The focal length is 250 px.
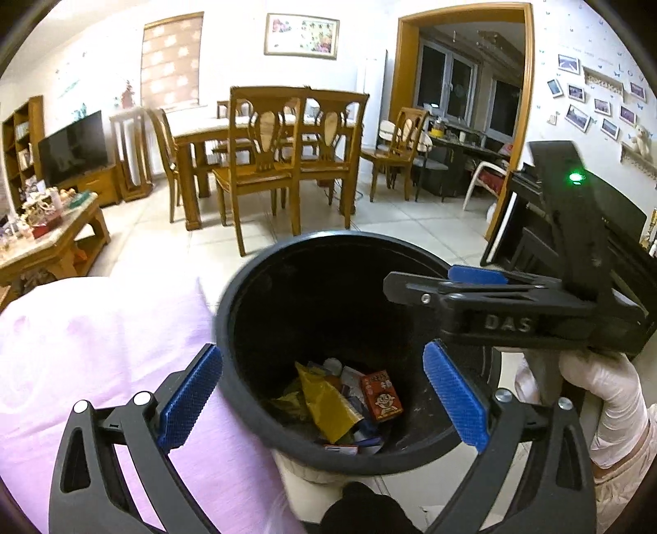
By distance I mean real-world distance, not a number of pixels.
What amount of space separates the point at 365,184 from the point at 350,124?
135.7 cm

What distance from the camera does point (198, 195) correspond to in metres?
2.232

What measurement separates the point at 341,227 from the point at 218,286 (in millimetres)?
1040

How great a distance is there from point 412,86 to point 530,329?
4.023 metres

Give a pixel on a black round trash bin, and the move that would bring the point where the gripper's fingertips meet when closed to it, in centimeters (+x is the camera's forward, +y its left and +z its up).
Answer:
[246,284], offset (11.5, 7.6, 2.6)

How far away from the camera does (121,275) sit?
4.207 feet

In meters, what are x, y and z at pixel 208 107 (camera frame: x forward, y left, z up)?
(2.426, 1.435, 2.105)

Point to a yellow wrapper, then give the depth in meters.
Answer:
(327, 401), 0.363 meters

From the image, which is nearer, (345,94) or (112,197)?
(345,94)

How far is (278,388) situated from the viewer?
36.7cm

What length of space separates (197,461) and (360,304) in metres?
0.298

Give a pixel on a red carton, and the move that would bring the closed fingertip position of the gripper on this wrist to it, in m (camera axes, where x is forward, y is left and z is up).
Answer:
[382,397], offset (0.270, -0.104, -0.177)

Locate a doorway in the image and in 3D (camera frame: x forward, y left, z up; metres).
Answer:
[464, 103], at (3.349, -2.617, 3.193)

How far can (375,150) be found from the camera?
2629 mm

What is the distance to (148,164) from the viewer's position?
2.339 metres

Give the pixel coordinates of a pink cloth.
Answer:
(95,349)

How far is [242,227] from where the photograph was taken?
181.4 cm

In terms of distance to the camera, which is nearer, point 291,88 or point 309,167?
point 291,88

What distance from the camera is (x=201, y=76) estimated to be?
212.1 cm

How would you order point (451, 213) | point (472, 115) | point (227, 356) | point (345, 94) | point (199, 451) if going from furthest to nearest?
point (472, 115), point (451, 213), point (345, 94), point (227, 356), point (199, 451)

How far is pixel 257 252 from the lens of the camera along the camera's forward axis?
5.189 feet

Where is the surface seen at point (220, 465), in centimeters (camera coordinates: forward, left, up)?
(11.7, 6.5, -11.9)
